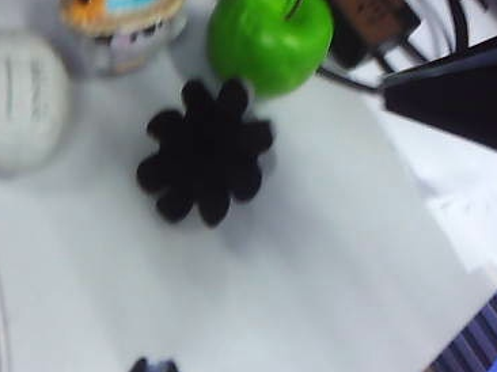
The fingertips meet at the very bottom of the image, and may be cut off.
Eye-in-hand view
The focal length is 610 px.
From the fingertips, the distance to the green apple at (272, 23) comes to 30.2 cm.
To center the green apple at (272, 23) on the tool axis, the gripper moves 4.1 cm to the right and 4.9 cm down.
